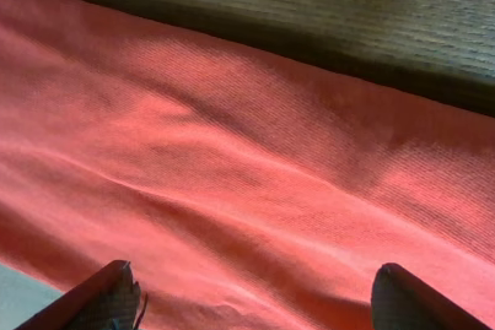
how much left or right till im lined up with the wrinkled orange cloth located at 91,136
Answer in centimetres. The lateral offset of the wrinkled orange cloth located at 91,136 from the gripper fingertips is 5.6 centimetres to the left.
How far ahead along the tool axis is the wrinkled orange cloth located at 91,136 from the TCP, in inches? In the pointing direction, the distance still to close between the jaws and the wrinkled orange cloth located at 91,136 is 2.1 inches.
